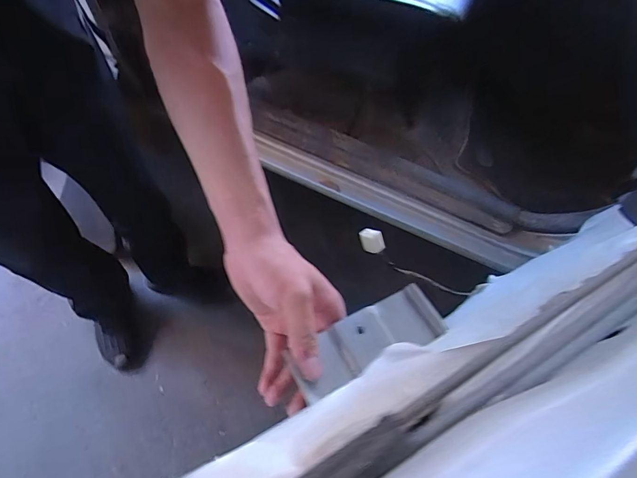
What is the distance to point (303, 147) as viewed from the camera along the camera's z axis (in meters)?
0.931

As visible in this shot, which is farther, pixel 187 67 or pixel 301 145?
pixel 301 145

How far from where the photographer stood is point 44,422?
1.013m

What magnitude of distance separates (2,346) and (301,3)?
1.278m

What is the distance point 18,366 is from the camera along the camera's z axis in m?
1.075

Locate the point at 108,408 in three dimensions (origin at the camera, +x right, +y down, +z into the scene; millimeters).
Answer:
(-597, 480, 1043)

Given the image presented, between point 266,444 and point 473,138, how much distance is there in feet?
3.372

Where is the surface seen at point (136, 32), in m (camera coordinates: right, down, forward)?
(-0.419, -0.473, 0.848)

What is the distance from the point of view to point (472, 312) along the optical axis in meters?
0.491

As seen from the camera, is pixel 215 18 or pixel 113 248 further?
pixel 113 248

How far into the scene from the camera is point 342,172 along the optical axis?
905 mm

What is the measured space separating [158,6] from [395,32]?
0.646m

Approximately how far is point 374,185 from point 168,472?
925 millimetres

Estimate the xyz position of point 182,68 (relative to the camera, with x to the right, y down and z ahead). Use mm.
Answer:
(-127, -159, 344)

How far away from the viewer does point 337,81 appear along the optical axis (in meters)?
0.904

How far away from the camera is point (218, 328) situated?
1.159 meters

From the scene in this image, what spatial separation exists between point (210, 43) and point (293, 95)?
23.64 inches

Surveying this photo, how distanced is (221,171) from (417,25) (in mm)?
693

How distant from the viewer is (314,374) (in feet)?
0.954

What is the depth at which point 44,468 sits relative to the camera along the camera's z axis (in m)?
0.967

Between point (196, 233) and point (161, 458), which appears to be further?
point (196, 233)

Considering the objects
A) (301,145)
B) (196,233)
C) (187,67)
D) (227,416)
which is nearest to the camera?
(187,67)

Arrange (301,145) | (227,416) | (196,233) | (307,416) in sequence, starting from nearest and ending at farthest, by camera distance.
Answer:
(307,416)
(301,145)
(227,416)
(196,233)
